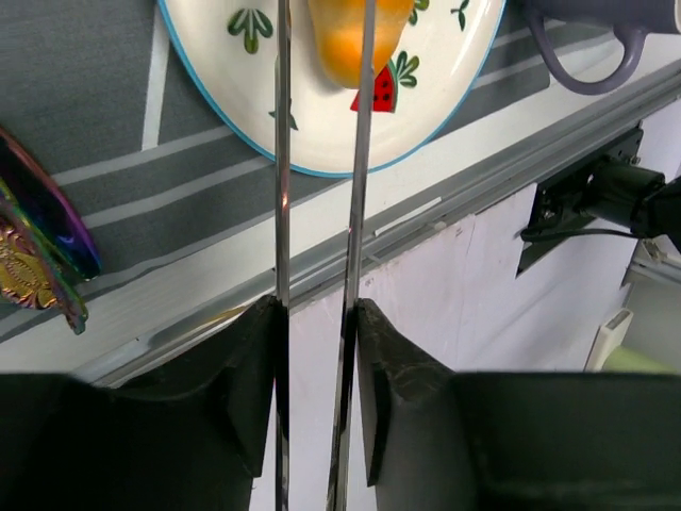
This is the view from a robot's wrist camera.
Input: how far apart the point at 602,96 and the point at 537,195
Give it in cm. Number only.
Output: 11.8
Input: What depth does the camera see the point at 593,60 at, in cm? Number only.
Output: 36.5
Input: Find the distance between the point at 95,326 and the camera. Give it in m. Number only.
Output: 0.210
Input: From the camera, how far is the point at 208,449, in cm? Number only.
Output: 8.4
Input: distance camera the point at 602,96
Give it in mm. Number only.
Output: 412
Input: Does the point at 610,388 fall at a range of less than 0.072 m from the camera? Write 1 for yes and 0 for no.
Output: 1
